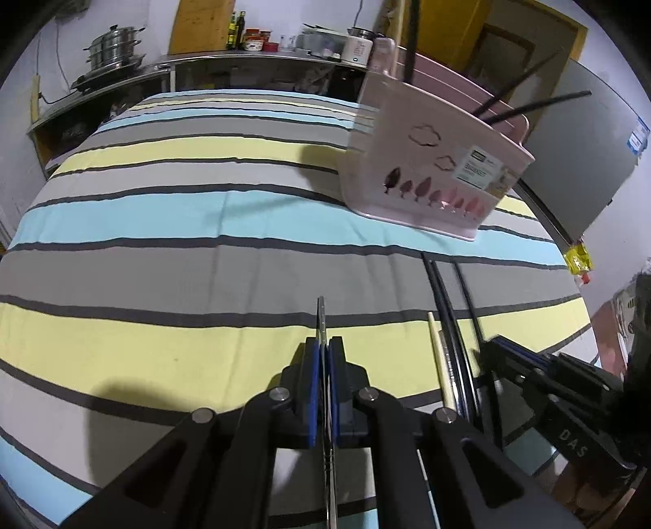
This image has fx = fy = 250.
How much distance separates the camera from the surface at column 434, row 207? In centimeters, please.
Approx. 19.0 cm.
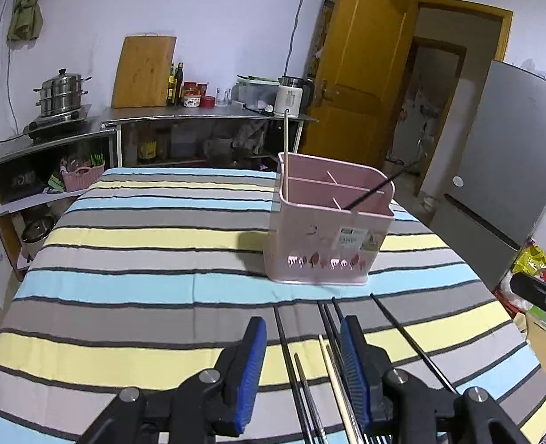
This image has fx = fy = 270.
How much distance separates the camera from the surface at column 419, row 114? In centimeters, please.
Approx. 346.0 cm.
